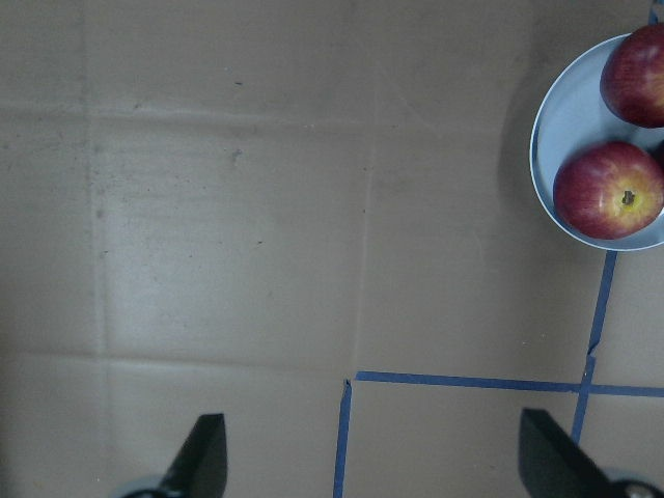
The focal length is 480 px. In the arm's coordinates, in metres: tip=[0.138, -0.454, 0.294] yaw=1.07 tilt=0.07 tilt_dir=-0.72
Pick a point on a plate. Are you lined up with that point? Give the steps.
Plate: at (575, 119)
Spot straight below the gripper: (352, 261)
Gap right in the picture ≈ 0.196 m
Gap up in the picture ≈ 0.125 m
Picture right, in the arm's axes = (cos(yaw), sin(yaw)) = (cos(1.07), sin(1.07)) = (0.480, 0.877)
Picture up, in the arm's axes = (-sin(yaw), cos(yaw)) = (-0.877, 0.480)
Move = gap right × picture right + gap up × picture up = 0.196 × (0.480, 0.877) + 0.125 × (-0.877, 0.480) = (-0.016, 0.232) m
Goal = tip + move = (0.138, -0.454) + (-0.016, 0.232) = (0.122, -0.222) m
Length of the move = √((-0.016)² + 0.232²) = 0.233 m
Lined up (within 0.02 m)? 0.233 ≥ 0.02, so no
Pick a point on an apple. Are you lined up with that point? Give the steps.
Apple: at (609, 186)
Spot straight below the gripper: (352, 261)
Gap right in the picture ≈ 0.195 m
Gap up in the picture ≈ 0.070 m
Picture right, in the arm's axes = (cos(yaw), sin(yaw)) = (cos(1.07), sin(1.07)) = (0.480, 0.877)
Picture up, in the arm's axes = (-sin(yaw), cos(yaw)) = (-0.877, 0.480)
Move = gap right × picture right + gap up × picture up = 0.195 × (0.480, 0.877) + 0.070 × (-0.877, 0.480) = (0.032, 0.205) m
Goal = tip + move = (0.138, -0.454) + (0.032, 0.205) = (0.170, -0.249) m
Length of the move = √(0.032² + 0.205²) = 0.207 m
Lined up (within 0.02 m)? 0.207 ≥ 0.02, so no
